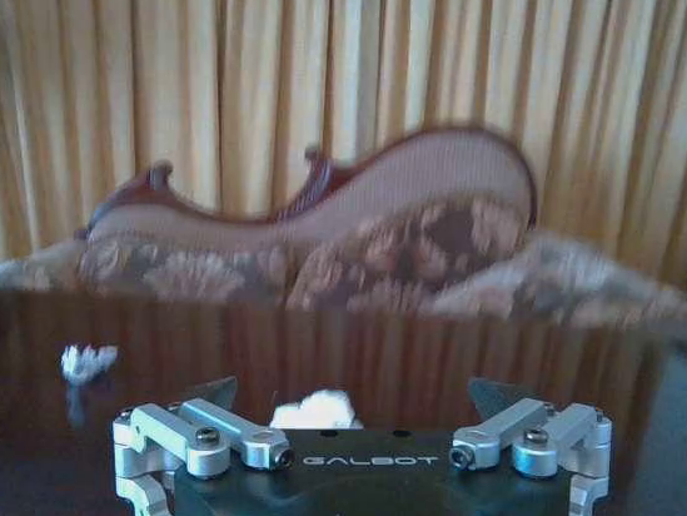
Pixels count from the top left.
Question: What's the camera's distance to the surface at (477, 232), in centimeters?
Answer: 152.6 centimeters

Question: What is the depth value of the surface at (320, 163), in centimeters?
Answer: 178.9 centimeters

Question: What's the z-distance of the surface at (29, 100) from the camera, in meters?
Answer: 2.232 meters

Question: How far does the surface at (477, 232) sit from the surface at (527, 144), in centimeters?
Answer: 95.9 centimeters

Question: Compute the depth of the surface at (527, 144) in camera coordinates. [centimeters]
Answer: 226.6 centimeters

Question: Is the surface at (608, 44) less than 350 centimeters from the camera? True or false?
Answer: True

